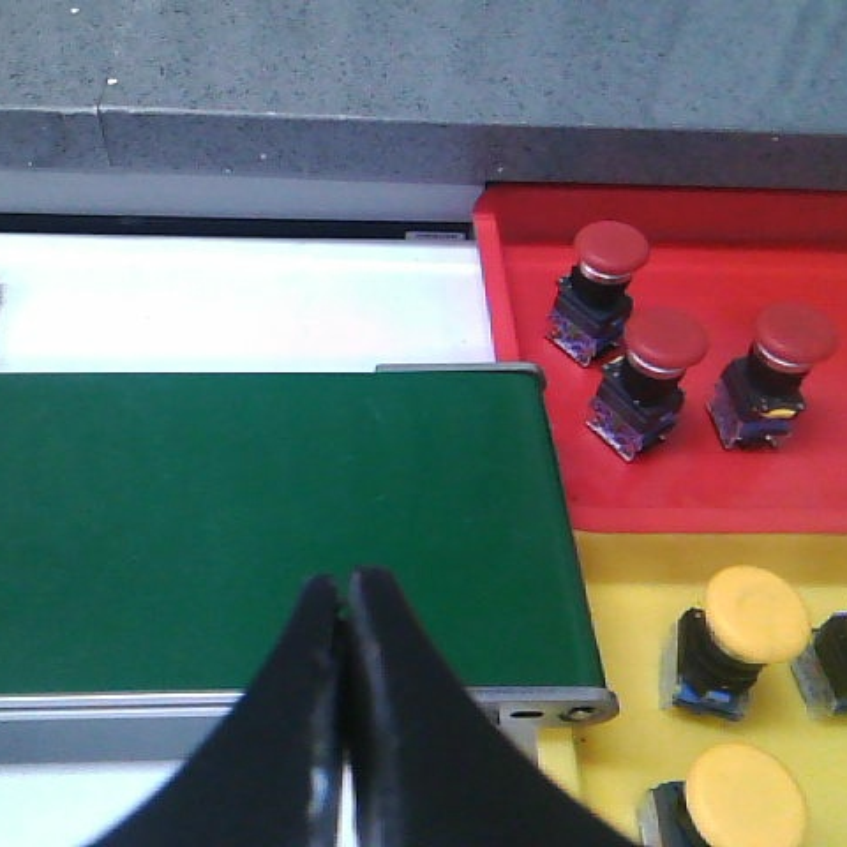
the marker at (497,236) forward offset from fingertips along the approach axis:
Not in the image
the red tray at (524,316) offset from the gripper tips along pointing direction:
40.5 centimetres
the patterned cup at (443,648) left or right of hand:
No patterned cup visible
